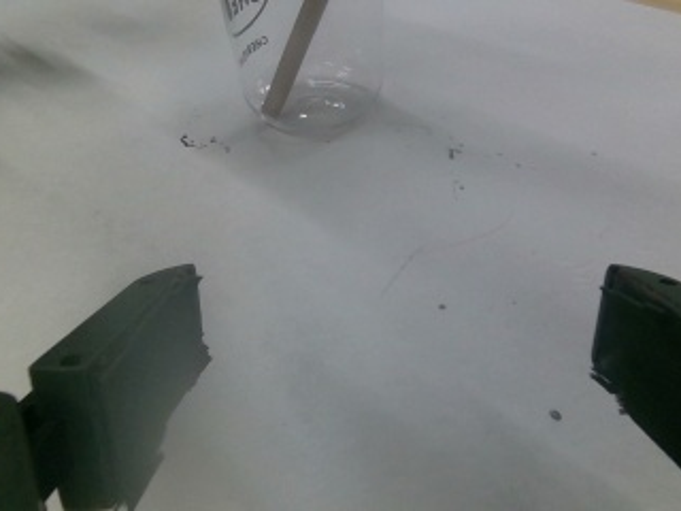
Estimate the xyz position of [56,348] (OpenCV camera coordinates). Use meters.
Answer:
(-0.040, 0.013, 0.066)

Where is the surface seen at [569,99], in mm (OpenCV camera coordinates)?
(119, -81, 235)

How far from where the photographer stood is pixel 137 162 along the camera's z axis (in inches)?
8.83

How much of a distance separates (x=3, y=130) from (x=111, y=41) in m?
0.114

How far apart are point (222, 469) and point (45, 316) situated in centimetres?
9.0

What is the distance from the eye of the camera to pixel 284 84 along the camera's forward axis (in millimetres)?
216

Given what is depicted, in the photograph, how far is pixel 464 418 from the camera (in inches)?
5.02

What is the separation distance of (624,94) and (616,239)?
0.113m

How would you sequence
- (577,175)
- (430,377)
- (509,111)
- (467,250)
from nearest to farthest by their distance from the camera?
(430,377)
(467,250)
(577,175)
(509,111)

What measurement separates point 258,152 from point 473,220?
107 millimetres

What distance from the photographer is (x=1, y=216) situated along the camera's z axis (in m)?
0.203

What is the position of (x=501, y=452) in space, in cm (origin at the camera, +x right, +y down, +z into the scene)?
(4.3, 5.2, 12.0)

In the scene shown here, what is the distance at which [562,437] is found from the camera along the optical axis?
0.121 meters

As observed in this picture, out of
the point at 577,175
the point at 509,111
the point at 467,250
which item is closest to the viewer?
the point at 467,250

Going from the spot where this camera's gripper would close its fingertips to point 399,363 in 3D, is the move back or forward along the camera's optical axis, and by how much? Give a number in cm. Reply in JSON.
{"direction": "forward", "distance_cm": 2.9}

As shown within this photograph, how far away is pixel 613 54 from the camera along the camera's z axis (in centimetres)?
26.5

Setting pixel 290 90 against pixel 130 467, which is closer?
pixel 130 467

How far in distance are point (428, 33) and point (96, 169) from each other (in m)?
0.219

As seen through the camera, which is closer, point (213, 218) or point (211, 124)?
point (213, 218)

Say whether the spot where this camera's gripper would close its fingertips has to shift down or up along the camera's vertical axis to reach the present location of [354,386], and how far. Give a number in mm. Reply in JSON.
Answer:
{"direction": "down", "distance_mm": 30}

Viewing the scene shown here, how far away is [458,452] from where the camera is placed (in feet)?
0.398

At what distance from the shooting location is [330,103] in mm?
227

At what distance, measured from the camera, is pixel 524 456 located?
0.119 meters

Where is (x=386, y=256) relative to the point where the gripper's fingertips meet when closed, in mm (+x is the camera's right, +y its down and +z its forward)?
(5, -8, 59)

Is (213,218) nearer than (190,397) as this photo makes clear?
No

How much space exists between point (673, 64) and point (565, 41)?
0.061m

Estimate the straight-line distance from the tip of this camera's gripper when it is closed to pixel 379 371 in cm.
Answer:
3.8
